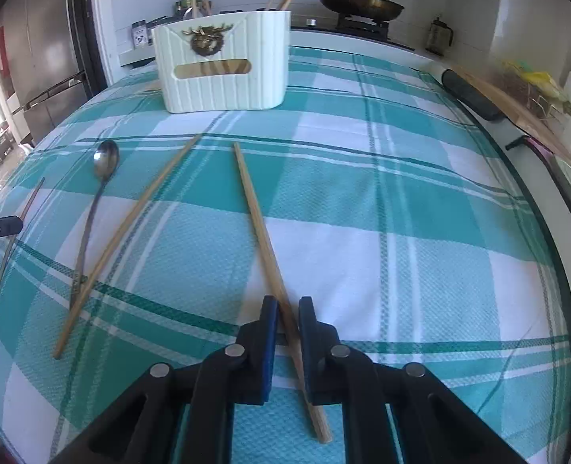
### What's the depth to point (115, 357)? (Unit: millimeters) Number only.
98

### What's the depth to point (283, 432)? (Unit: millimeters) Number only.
85

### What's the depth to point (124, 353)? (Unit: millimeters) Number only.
101

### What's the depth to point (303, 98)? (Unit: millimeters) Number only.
292

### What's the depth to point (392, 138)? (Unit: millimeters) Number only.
237

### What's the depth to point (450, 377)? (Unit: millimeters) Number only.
96

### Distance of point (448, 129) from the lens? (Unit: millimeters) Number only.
275

